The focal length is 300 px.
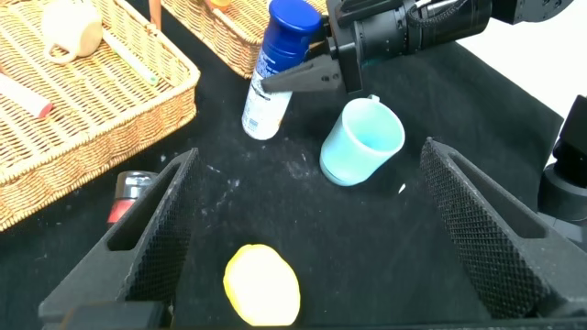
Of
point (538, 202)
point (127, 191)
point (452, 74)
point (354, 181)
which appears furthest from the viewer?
point (452, 74)

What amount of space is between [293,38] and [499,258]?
0.238 m

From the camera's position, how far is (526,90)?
67.4 centimetres

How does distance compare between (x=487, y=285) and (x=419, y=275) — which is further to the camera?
(x=419, y=275)

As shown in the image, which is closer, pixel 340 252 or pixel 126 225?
pixel 126 225

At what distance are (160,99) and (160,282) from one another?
0.862ft

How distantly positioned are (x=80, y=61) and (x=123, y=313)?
42.1cm

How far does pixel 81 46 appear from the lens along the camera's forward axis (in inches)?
14.02

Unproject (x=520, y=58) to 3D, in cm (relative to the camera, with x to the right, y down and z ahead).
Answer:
(52.5, -23.8, 66.1)

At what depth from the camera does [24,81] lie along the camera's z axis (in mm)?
339

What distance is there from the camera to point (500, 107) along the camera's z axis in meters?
0.601

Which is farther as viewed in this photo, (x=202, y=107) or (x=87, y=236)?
(x=202, y=107)

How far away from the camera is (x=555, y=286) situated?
69 mm

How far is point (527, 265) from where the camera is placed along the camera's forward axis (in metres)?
0.075

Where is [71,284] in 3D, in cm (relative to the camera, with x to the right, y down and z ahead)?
(-5.2, 2.9, 7.1)

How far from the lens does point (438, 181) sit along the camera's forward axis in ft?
0.383

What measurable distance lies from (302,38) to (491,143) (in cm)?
45.0

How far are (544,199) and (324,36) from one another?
0.478 m

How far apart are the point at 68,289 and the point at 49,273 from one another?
254 millimetres

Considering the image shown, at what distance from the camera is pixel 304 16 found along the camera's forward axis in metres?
0.270

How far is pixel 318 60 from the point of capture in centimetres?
26.6

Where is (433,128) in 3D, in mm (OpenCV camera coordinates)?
(252, -61, 511)

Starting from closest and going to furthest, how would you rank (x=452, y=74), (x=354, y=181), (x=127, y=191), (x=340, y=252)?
(x=127, y=191), (x=340, y=252), (x=354, y=181), (x=452, y=74)
